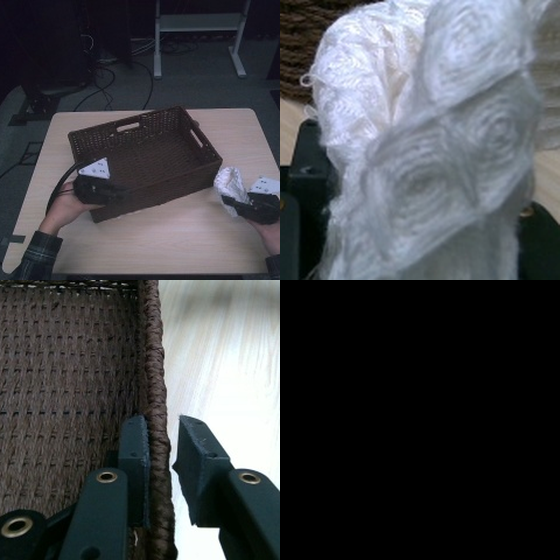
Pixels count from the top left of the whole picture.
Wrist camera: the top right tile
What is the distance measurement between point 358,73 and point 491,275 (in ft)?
0.145

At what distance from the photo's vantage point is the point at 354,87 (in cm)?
7.6

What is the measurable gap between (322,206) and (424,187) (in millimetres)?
32

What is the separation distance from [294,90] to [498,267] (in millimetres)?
179

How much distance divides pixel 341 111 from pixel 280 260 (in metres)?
0.031

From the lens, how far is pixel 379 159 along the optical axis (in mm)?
63

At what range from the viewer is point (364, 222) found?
0.206 ft

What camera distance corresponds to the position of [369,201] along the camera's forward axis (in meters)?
0.063

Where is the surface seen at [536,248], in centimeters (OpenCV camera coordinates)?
(1.9, 1.9, 7.3)

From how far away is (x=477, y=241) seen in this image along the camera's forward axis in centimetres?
6.4

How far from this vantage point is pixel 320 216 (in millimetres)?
83

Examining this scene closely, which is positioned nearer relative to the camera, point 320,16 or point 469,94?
point 469,94

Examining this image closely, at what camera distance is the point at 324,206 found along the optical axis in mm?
83

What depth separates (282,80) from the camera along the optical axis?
21.2 centimetres

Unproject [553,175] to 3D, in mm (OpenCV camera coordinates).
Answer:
(67, 18, 217)
